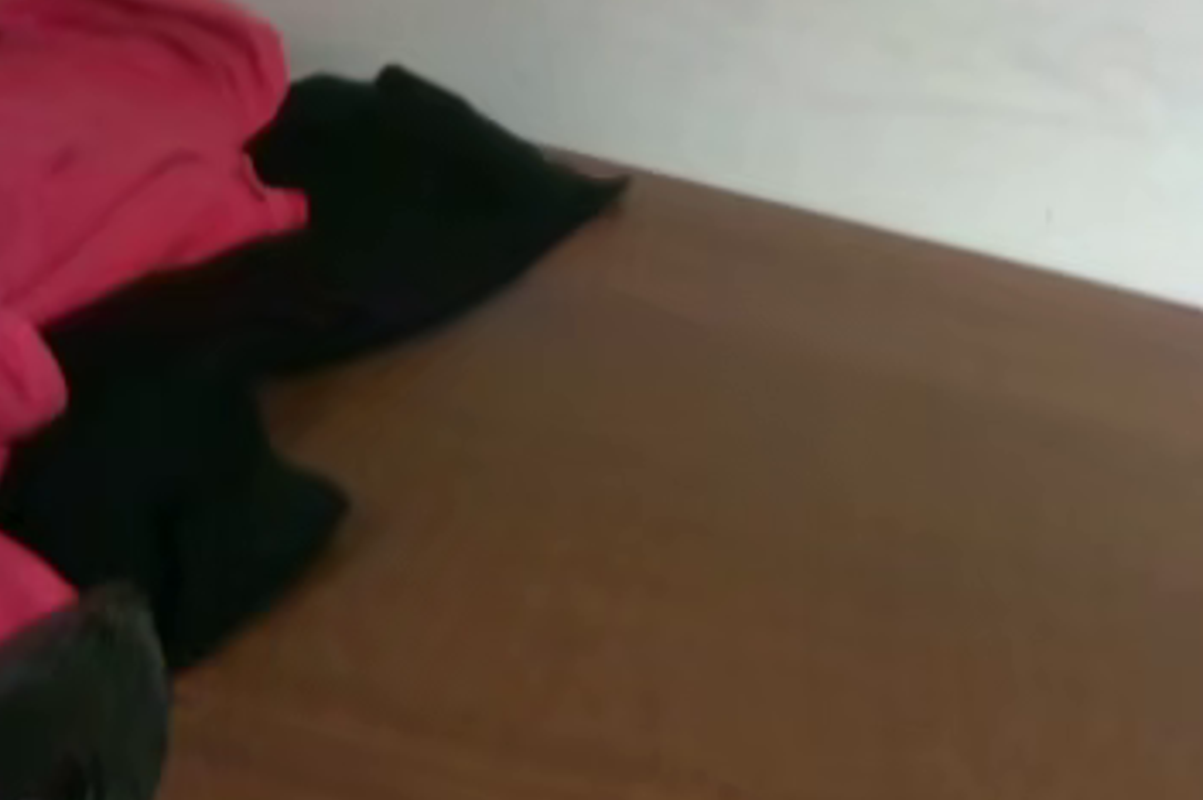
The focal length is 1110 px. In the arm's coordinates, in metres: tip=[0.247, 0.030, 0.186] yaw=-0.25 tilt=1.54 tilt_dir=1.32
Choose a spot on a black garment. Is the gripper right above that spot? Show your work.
Black garment: pixel (299, 278)
Where the gripper would land: below the picture
Gap right in the picture ~ -0.132 m
Gap up in the picture ~ 0.321 m
Picture right, in the arm's axes = (cos(yaw), sin(yaw)) = (cos(-0.25), sin(-0.25)) = (0.969, -0.247)
Picture up, in the arm's axes = (-sin(yaw), cos(yaw)) = (0.247, 0.969)
Move = gap right * picture right + gap up * picture up = -0.132 * (0.969, -0.247) + 0.321 * (0.247, 0.969) = (-0.049, 0.344) m
New position = tip + move = (0.247, 0.030) + (-0.049, 0.344) = (0.198, 0.374) m
Distance to move = sqrt((-0.049)**2 + 0.344**2) = 0.347 m
Lined up (within 0.02 m)? 0.347 >= 0.02, so no
